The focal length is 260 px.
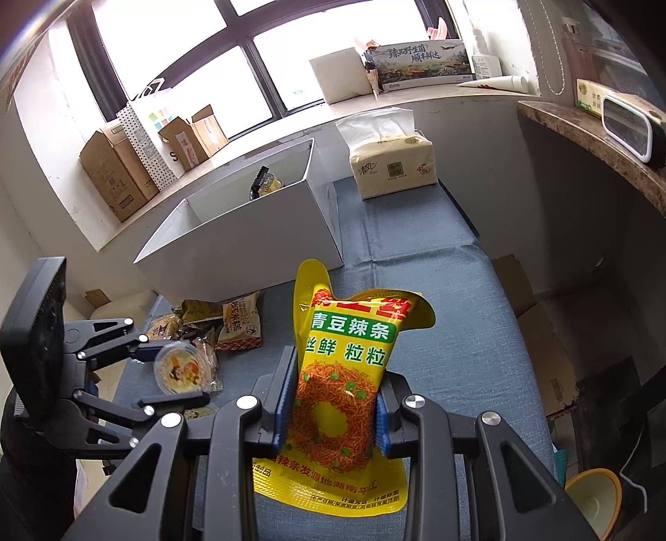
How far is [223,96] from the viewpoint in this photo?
2.629ft

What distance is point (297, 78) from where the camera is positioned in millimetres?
763

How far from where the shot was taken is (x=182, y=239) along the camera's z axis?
0.27m

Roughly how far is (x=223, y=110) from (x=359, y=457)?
123.2cm

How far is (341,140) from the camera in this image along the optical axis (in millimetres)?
452

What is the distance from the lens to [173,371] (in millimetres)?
171

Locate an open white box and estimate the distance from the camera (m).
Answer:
(250, 246), 0.288 m

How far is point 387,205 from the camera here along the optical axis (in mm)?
376

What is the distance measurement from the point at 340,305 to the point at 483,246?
663mm

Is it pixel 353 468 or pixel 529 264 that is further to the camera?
pixel 529 264

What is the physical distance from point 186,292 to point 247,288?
10.3 cm

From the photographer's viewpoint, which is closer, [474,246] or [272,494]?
[272,494]

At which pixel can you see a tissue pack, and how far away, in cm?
(391, 167), 36.0 cm

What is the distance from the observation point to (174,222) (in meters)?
0.41

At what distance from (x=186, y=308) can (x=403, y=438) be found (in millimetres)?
318

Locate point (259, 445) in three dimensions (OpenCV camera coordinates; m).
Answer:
(-0.021, 0.048, 0.065)

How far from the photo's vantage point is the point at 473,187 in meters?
0.49

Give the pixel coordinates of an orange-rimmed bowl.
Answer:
[593,495]

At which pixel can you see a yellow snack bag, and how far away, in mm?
(346, 366), 93 mm

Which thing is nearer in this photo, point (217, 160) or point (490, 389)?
point (490, 389)

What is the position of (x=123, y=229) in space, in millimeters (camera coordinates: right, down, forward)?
(-672, -191, 624)
